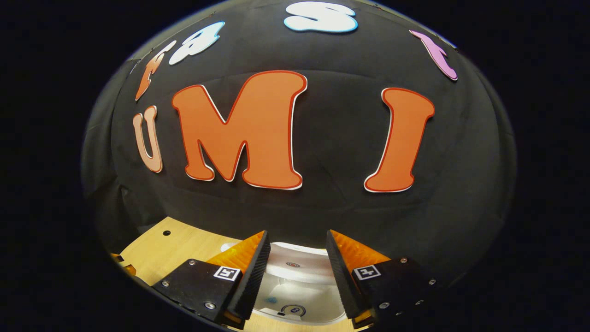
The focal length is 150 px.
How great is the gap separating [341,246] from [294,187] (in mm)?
254

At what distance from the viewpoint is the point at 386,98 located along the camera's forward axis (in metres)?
0.236

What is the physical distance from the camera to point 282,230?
45.6 centimetres

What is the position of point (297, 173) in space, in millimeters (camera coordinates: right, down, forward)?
(3, 9, 337)

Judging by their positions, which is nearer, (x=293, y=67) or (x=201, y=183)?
(x=293, y=67)

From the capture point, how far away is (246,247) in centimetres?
10.8

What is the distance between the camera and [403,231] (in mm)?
415

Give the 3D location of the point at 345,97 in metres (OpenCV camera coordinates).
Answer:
(0.099, -0.162, 0.251)

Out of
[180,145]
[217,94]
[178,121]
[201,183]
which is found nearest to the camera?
[217,94]

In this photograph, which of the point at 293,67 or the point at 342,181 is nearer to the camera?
the point at 293,67

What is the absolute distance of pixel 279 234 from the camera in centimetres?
47.2

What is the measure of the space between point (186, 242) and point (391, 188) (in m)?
0.850

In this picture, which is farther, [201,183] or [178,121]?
[201,183]

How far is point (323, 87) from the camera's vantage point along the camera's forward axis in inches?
9.65

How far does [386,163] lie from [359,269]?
31.0 cm

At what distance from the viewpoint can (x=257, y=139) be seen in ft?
0.992

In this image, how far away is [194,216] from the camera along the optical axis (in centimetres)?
51.4

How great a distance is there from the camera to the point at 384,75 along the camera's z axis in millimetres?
212

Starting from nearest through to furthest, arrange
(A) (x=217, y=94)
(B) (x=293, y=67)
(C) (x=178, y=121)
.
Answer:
(B) (x=293, y=67) < (A) (x=217, y=94) < (C) (x=178, y=121)

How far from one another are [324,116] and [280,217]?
0.335 m

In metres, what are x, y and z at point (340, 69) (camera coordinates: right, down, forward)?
(0.090, -0.229, 0.222)

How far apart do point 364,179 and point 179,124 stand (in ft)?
1.693

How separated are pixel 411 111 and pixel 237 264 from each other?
41.5 centimetres
